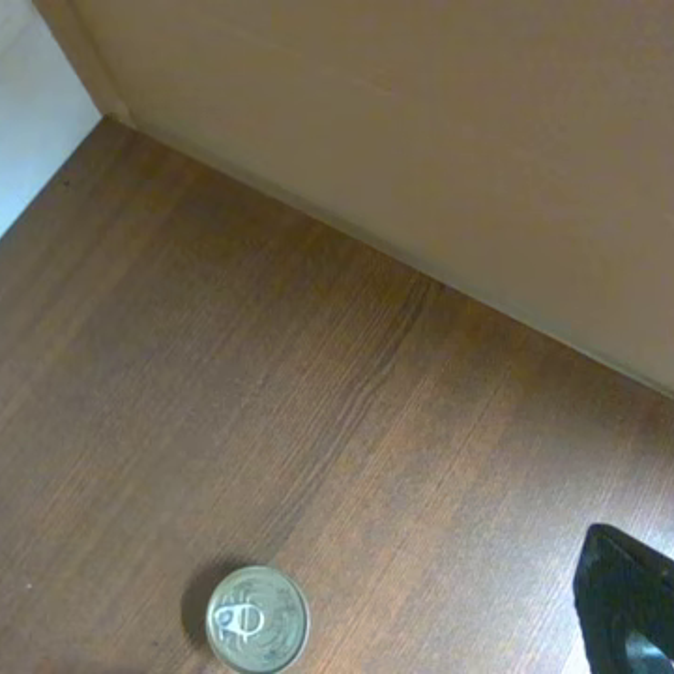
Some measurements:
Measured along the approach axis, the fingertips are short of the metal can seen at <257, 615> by 24.8cm.
